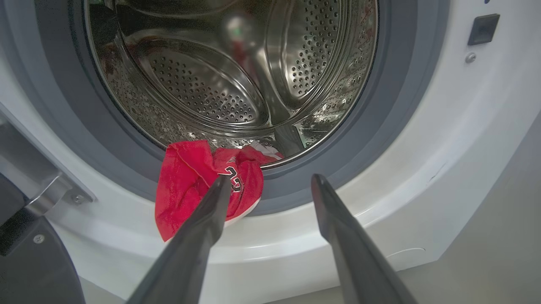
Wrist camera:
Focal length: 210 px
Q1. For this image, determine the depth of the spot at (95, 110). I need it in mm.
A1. 185 millimeters

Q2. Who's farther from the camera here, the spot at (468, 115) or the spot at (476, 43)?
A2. the spot at (468, 115)

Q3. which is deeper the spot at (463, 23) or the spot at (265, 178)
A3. the spot at (265, 178)

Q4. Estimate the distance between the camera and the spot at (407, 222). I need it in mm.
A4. 300 millimeters

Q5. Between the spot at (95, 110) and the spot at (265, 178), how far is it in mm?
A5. 205 millimeters

